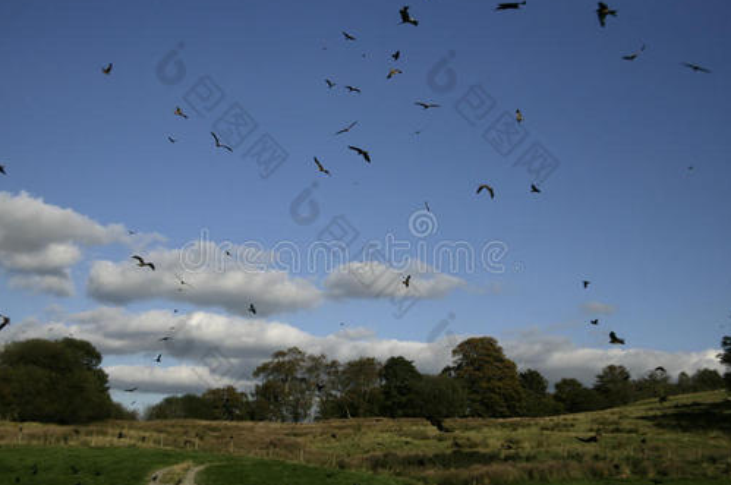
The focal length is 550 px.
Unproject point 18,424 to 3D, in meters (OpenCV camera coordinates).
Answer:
(-42.80, 22.44, 66.39)

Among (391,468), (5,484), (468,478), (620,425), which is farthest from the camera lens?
(620,425)

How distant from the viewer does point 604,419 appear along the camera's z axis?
257ft

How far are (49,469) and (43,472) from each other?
824 millimetres

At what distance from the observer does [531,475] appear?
41147mm

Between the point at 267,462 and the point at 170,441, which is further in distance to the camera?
the point at 170,441

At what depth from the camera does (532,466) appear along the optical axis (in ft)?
140

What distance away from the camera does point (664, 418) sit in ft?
245

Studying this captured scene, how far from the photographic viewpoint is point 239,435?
74.3 meters

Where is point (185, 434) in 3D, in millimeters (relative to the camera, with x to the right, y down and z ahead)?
(-24064, 25657, 72448)

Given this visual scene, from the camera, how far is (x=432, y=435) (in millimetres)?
69351

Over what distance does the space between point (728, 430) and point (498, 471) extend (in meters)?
39.3

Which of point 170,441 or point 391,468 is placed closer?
point 391,468

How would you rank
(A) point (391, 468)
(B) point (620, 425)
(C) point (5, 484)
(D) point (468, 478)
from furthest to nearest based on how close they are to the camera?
(B) point (620, 425)
(A) point (391, 468)
(D) point (468, 478)
(C) point (5, 484)

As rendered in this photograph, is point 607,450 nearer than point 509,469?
No

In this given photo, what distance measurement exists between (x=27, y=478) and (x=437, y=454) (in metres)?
34.6

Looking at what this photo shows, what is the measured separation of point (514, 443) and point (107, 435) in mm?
45236

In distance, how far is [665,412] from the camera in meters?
80.8

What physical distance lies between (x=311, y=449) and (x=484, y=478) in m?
28.0

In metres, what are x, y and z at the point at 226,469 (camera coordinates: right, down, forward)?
(-10.79, 17.60, 42.11)

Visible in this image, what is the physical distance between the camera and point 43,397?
247ft

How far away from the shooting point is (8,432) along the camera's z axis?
54.9 meters

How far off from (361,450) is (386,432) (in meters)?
15.1
